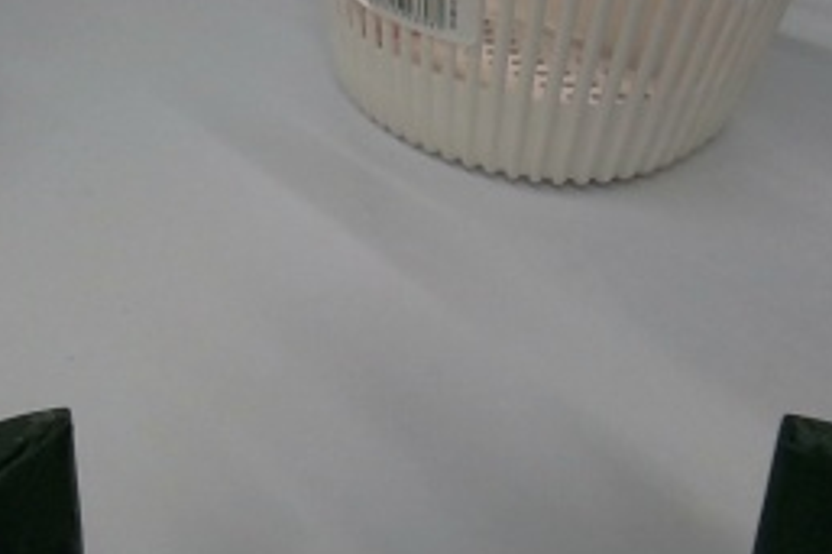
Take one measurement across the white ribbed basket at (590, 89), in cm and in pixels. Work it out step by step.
True span ≈ 12.5 cm
Edges: (348, 87), (739, 87)
Span in pixels = 739 − 348 = 391 px
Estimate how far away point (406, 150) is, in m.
0.242
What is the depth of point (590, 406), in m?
0.176
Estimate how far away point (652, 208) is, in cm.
21.9
